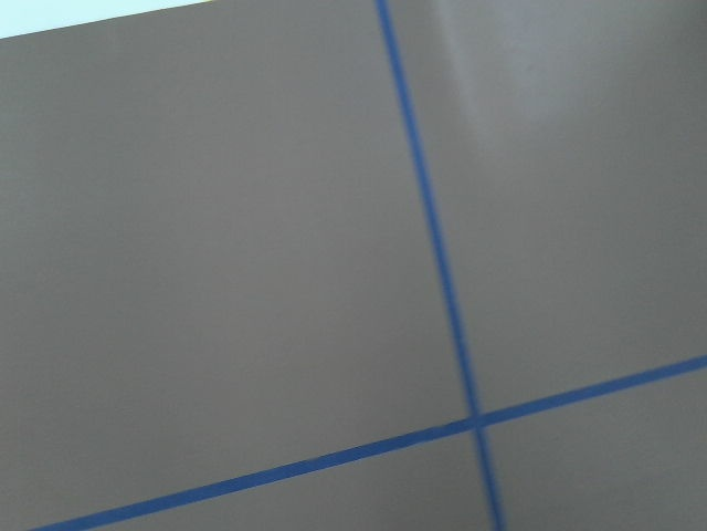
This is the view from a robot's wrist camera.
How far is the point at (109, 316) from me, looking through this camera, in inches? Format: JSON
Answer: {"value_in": 16.1}
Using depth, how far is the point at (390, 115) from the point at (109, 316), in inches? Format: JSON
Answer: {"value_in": 11.2}
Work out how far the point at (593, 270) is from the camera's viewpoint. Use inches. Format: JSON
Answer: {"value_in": 17.5}
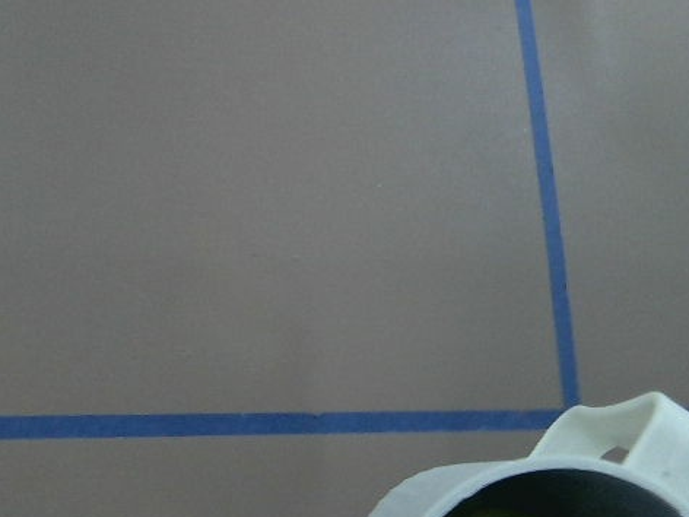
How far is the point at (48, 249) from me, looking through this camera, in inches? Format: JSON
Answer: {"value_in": 12.8}
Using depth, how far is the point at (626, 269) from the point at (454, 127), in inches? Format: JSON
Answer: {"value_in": 5.2}
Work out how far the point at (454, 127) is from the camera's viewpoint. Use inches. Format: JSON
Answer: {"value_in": 15.9}
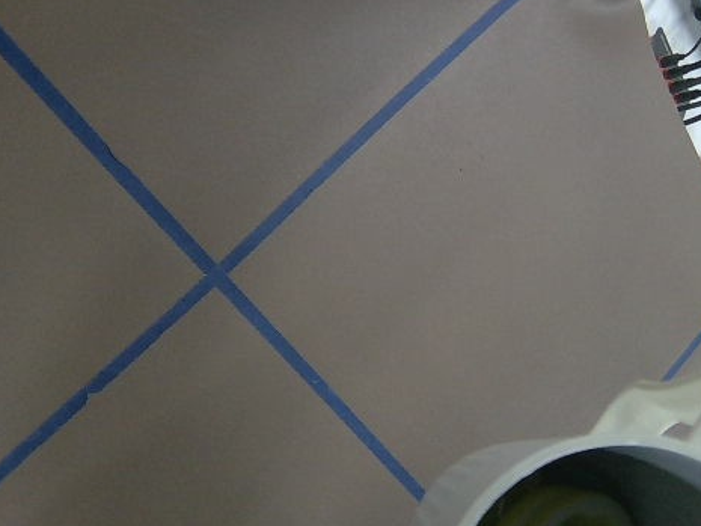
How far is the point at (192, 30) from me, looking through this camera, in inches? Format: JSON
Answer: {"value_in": 16.5}
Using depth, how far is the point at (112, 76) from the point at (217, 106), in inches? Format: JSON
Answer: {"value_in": 2.5}
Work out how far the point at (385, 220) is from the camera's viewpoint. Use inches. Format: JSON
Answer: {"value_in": 19.8}
